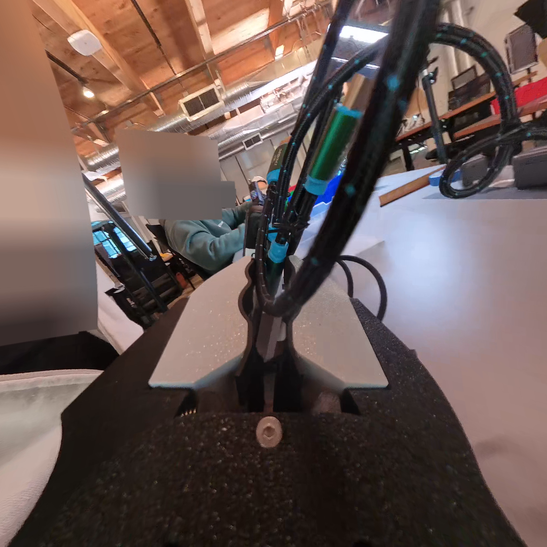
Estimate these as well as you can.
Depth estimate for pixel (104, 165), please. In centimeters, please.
Around 428.8 centimeters.

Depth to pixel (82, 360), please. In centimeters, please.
Looks like 20.8 centimeters.

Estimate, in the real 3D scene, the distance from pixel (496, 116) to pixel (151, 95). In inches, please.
Estimated: 186.5 inches.

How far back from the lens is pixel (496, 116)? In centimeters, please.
It's roughly 161.2 centimeters from the lens.

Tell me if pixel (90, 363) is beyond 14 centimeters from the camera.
yes

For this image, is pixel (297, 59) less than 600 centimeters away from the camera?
yes

